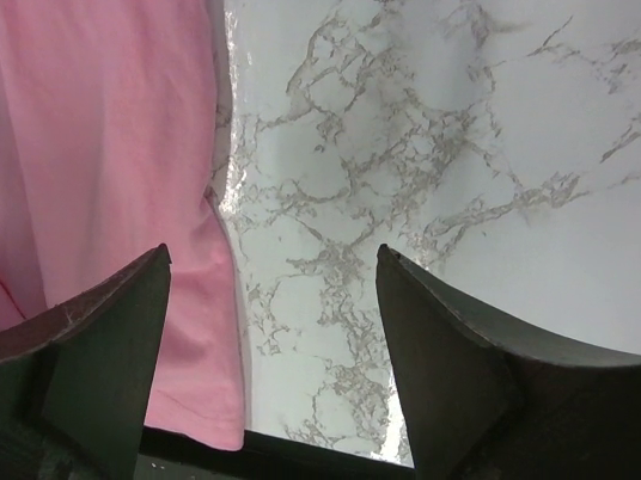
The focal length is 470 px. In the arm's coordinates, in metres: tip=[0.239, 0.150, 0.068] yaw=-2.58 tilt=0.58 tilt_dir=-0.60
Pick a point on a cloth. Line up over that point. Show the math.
Cloth: pixel (58, 85)
Spot straight below the gripper: (306, 200)
Offset right in the picture ≈ -0.114 m
Offset up in the picture ≈ 0.047 m
Picture right, in the arm's axes = (cos(yaw), sin(yaw)) = (cos(-2.58), sin(-2.58)) = (-0.846, -0.533)
Picture up, in the arm's axes = (-sin(yaw), cos(yaw)) = (0.533, -0.846)
Move = offset right × picture right + offset up × picture up = -0.114 × (-0.846, -0.533) + 0.047 × (0.533, -0.846) = (0.121, 0.021) m
Target = tip + move = (0.239, 0.150) + (0.121, 0.021) = (0.360, 0.171) m
Distance to move = √(0.121² + 0.021²) = 0.123 m
Lined up to begin with (within 0.02 m)? 0.123 ≥ 0.02, so no
